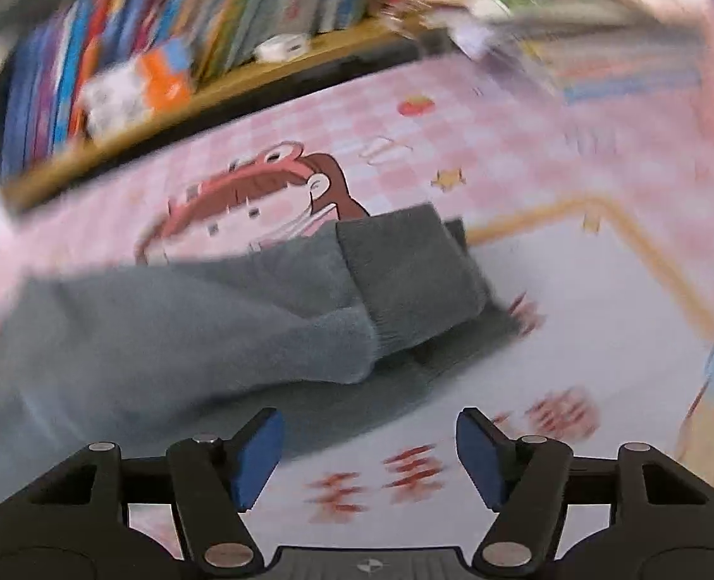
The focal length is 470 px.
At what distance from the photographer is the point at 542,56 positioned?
1.210 ft

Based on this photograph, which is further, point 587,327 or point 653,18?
point 653,18

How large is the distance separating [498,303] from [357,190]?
15.5cm

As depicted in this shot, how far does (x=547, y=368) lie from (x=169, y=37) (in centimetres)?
57.9

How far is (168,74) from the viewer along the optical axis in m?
0.501

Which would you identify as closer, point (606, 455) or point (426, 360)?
point (606, 455)

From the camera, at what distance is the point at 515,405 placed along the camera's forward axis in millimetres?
204

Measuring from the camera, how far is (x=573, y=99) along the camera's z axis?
374 millimetres

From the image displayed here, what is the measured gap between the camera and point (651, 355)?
0.648 ft

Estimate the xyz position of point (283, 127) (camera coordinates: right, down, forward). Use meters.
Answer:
(-0.077, -0.170, 0.470)

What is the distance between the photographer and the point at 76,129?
1.803ft

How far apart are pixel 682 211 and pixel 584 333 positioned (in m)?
0.128

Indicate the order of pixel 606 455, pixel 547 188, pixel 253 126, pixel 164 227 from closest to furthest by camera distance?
pixel 606 455 < pixel 547 188 < pixel 164 227 < pixel 253 126

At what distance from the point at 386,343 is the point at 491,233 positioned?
4.47 inches

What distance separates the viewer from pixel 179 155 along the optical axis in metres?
0.504

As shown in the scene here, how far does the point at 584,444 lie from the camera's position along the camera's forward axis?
0.180 meters

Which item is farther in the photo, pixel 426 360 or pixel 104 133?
pixel 104 133

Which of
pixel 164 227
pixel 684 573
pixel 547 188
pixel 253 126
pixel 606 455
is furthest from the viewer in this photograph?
pixel 253 126

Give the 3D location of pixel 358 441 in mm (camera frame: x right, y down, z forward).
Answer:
(1, 71, 213)

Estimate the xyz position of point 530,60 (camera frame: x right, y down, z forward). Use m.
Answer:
(0.164, -0.220, 0.390)

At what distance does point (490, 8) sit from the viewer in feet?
1.195

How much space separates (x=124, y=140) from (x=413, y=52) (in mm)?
382

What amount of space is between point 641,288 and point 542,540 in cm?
21.6
